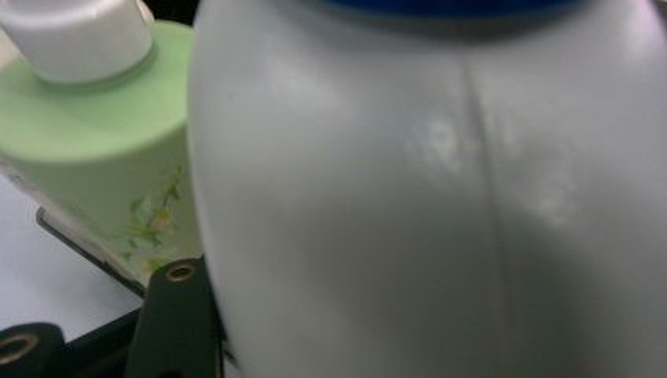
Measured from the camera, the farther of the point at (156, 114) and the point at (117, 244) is the point at (117, 244).
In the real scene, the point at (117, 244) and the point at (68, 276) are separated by 19cm, point to point.
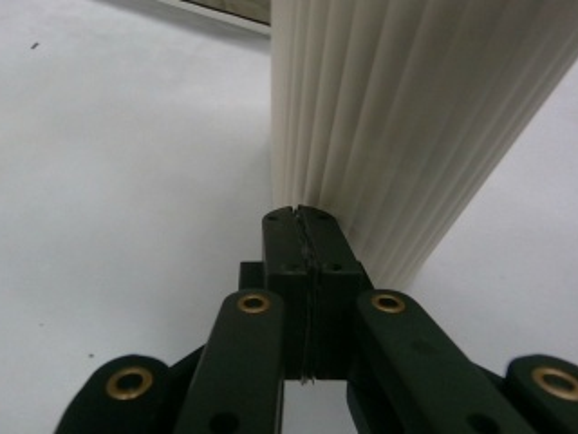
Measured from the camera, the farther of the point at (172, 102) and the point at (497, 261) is the point at (172, 102).
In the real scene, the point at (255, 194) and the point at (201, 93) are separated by 7cm, point to point.
